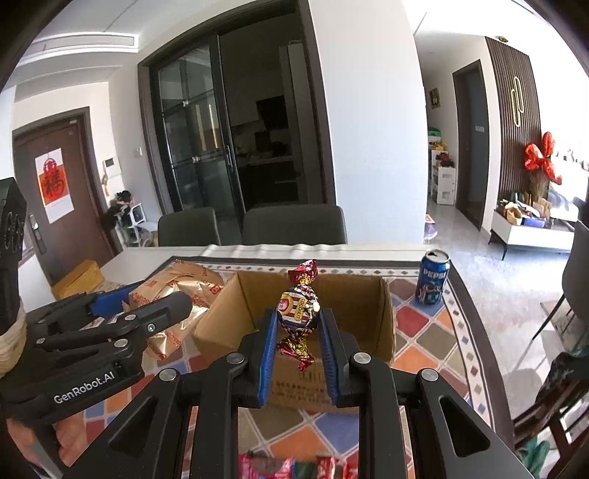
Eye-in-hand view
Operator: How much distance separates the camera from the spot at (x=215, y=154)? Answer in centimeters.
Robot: 155 centimeters
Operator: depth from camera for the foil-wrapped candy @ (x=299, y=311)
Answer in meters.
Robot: 0.11 meters
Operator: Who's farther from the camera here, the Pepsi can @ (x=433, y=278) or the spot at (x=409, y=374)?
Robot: The Pepsi can @ (x=433, y=278)
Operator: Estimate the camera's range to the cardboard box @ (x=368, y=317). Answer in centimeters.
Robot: 33 centimeters
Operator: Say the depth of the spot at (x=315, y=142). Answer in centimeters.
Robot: 136 centimeters
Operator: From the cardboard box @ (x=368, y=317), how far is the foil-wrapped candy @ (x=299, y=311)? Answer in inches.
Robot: 10 inches
